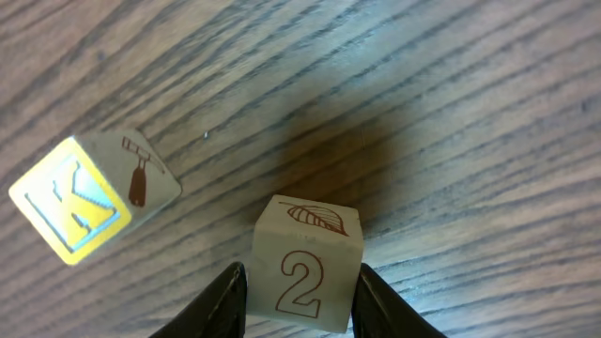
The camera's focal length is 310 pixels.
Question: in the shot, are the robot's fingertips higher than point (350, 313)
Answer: Yes.

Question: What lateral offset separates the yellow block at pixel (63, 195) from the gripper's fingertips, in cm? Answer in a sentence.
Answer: Lining my fingers up with the yellow block at pixel (63, 195) takes a sideways move of 6.8 centimeters to the left.

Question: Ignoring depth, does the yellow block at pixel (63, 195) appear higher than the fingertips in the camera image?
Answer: Yes.

